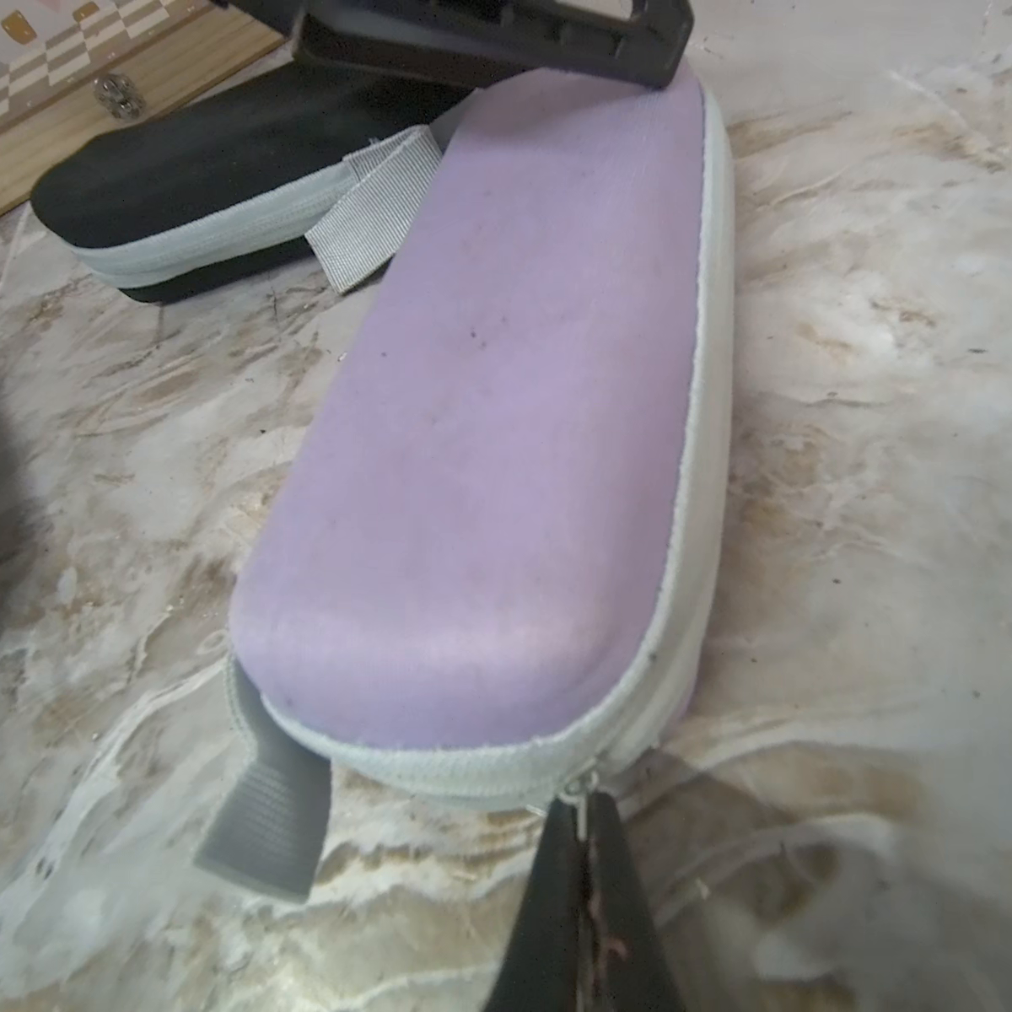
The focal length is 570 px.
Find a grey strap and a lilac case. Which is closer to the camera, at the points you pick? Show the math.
Grey strap: pixel (354, 237), depth ~ 18.8 cm
Lilac case: pixel (472, 595), depth ~ 7.8 cm
Depths: 7.8 < 18.8
Answer: lilac case
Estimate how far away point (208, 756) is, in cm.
13.3
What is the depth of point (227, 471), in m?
0.178
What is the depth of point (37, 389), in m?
0.229
